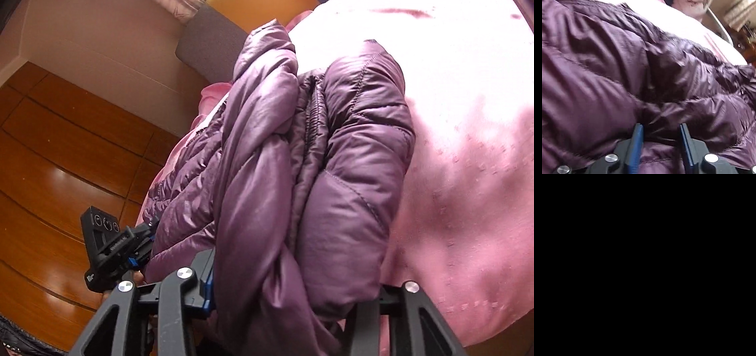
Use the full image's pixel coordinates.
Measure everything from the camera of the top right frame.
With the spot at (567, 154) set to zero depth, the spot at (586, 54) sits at 32 mm.
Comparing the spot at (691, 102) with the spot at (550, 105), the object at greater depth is the spot at (691, 102).
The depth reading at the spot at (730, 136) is 144 mm.
